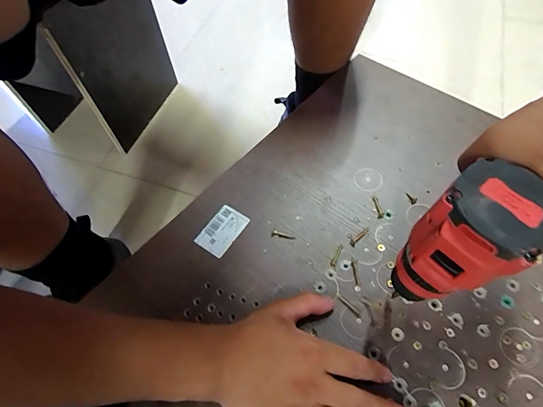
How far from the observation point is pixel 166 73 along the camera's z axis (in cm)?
81.1

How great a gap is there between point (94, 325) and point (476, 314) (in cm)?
35.1

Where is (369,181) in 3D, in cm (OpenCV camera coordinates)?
(12.5, -2.8, 43.6)

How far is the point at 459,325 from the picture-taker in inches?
13.39

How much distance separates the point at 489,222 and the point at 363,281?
0.695 ft

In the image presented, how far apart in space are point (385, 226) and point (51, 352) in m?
0.337

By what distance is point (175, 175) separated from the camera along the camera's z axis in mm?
732

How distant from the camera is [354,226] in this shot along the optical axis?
0.403 m

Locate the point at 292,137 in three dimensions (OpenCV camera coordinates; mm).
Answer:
(30, -93, 486)

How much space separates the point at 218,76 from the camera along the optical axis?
880 mm

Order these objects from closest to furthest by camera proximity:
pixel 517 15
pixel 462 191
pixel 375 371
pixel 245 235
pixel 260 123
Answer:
1. pixel 462 191
2. pixel 375 371
3. pixel 245 235
4. pixel 260 123
5. pixel 517 15

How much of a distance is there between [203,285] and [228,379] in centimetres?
11.4

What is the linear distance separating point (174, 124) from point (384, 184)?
0.560 metres

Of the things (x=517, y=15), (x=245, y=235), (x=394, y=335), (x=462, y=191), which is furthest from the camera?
(x=517, y=15)

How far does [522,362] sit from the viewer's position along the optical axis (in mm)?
322

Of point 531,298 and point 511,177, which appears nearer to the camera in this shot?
point 511,177

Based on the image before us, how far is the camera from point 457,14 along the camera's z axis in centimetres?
104.8

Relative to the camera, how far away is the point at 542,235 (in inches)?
6.62

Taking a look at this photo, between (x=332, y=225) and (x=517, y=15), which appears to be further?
(x=517, y=15)

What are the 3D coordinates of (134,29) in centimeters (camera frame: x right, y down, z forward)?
(-26.8, -33.9, 66.5)

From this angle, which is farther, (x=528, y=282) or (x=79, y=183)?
(x=79, y=183)

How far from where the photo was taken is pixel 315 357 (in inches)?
11.32

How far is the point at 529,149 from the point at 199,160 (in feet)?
2.147
